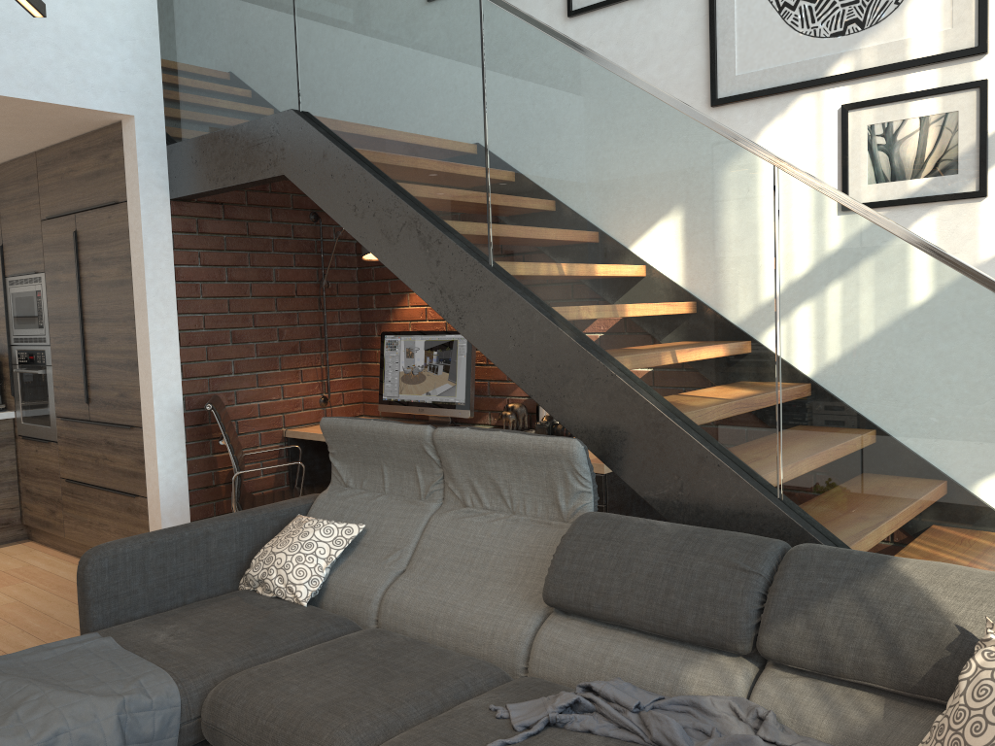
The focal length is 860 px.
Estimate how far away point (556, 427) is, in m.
4.117
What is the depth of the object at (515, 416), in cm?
441.5
